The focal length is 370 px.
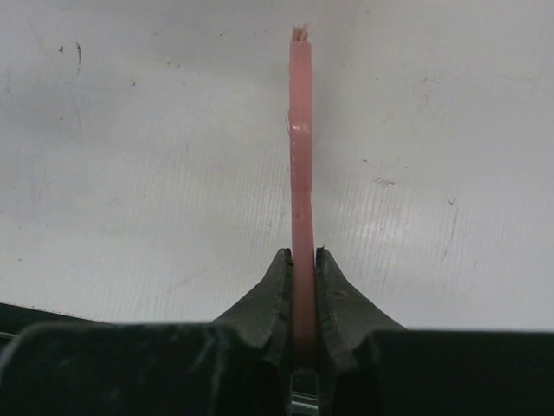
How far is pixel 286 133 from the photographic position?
12.73 inches

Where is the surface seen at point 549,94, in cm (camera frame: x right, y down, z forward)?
(23.0, -9.7, 29.6)

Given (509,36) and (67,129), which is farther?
(67,129)

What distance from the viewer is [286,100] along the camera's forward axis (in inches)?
12.72

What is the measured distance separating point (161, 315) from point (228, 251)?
0.08 meters

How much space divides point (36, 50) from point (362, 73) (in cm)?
28.8

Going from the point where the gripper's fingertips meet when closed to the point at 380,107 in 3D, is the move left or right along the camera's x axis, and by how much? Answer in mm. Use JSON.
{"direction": "right", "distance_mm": 77}

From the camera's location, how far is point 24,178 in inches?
13.89

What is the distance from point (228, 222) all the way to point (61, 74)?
19.8cm

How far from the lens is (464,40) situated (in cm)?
30.4

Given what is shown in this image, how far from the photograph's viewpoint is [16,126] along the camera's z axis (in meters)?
0.35

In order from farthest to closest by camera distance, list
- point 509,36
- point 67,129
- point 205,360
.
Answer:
1. point 67,129
2. point 509,36
3. point 205,360

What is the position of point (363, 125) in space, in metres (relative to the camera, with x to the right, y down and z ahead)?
(0.074, -0.071, 0.315)

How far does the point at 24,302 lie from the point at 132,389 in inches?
15.50

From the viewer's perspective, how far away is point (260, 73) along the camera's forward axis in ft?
1.07

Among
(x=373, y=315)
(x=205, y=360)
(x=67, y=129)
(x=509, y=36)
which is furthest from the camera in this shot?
(x=67, y=129)

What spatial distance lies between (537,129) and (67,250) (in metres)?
0.42

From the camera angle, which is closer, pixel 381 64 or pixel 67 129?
pixel 381 64

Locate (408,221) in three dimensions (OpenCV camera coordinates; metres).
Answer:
(0.113, 0.011, 0.311)

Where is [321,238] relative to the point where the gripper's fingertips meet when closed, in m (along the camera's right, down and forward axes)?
(0.027, 0.007, 0.172)

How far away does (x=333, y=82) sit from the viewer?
31.8cm

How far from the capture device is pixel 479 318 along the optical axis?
0.30 meters

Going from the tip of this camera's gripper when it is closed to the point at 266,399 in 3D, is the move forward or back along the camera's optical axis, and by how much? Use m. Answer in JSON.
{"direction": "back", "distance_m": 0.091}

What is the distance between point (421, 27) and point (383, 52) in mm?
39

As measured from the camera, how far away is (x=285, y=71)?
32.3 centimetres

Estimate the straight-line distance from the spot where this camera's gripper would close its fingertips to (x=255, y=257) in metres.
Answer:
0.18

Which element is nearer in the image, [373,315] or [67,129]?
[373,315]
